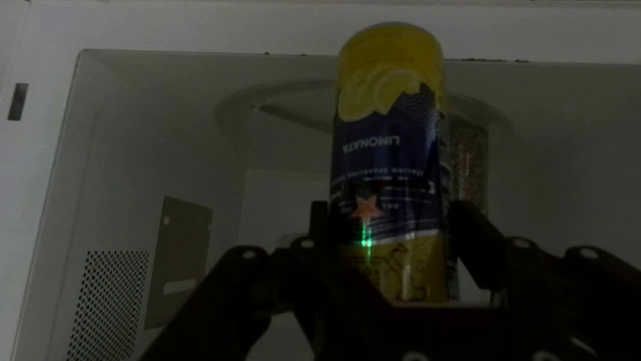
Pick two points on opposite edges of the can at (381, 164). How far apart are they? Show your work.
Physical size ≈ 4.9 cm
Opposite edges: (331, 166), (446, 162)
Size in the image = √((446 − 331)² + (166 − 162)²) = 115 px
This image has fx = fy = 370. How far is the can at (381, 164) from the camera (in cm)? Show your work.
Depth = focal length × physical size / size in the image = 370 × 4.9 / 115 = 15.8 cm
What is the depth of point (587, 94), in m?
0.222
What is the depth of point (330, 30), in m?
0.213
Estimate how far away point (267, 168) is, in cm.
53.5
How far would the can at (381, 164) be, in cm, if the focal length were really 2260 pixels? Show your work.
Depth = focal length × physical size / size in the image = 2260 × 4.9 / 115 = 96.3 cm
